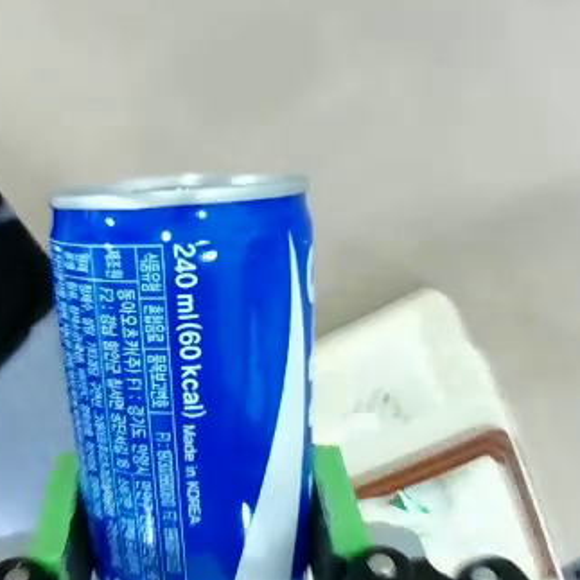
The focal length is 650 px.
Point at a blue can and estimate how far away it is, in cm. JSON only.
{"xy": [185, 297], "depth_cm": 10.7}
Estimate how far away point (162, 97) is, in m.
0.461
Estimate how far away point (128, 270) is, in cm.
10.8
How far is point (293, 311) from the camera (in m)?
0.113
